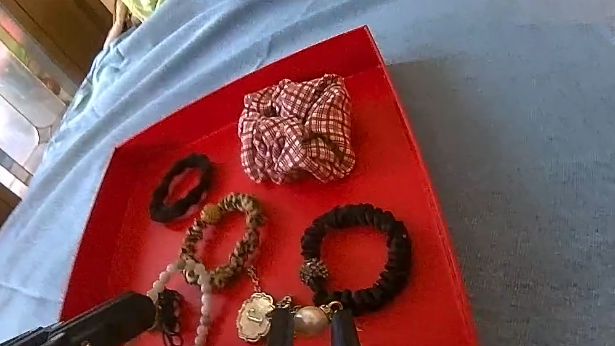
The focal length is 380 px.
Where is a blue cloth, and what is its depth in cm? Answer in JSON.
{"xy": [613, 148], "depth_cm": 14.0}
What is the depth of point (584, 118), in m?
0.156
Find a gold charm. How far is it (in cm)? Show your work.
Position in the image: (253, 321)
Endpoints: (248, 342), (261, 291)
Size in the image = √((261 − 248)² + (342 − 291)²) = 53 px
Physical size ≈ 2.6 cm
Depth = focal length × physical size / size in the image = 380 × 2.6 / 53 = 18.6 cm
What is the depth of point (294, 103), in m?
0.216
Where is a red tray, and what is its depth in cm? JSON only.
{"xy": [424, 329], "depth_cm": 14.4}
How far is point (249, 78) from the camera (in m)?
0.260
